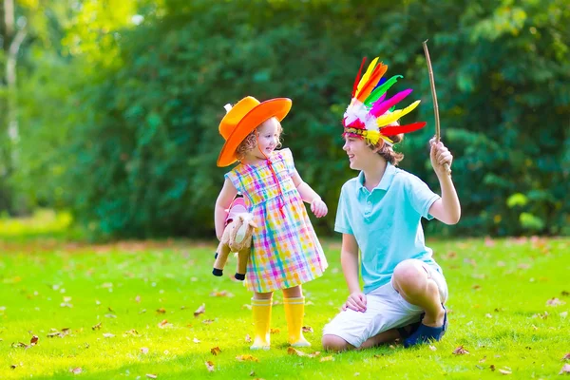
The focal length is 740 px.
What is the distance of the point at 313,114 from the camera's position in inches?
538

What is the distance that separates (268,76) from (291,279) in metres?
8.84

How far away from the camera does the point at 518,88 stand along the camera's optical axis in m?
13.3

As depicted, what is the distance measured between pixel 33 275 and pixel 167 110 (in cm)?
524

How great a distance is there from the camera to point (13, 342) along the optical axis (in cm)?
530

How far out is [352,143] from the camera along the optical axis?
15.4ft

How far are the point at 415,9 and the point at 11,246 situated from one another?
989 centimetres

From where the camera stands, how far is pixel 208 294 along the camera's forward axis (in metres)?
7.31

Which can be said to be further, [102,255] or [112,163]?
[112,163]

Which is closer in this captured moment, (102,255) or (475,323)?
(475,323)

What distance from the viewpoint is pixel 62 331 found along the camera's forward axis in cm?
576

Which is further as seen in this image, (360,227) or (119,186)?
(119,186)

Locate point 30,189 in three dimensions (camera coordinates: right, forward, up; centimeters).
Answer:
(-666, 1950, 1)

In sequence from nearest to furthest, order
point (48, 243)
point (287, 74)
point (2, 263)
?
1. point (2, 263)
2. point (287, 74)
3. point (48, 243)

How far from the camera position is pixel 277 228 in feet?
15.5

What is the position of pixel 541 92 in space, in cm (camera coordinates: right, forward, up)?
(443, 1282, 168)

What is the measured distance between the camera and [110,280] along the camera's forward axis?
8617mm

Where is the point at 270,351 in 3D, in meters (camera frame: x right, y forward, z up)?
(-0.09, 4.68, -1.02)

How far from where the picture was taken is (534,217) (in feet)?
41.4

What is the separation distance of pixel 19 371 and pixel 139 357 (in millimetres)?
711

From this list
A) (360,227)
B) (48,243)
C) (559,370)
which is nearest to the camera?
(559,370)

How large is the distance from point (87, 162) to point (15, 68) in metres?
16.3

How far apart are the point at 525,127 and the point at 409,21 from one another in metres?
2.79
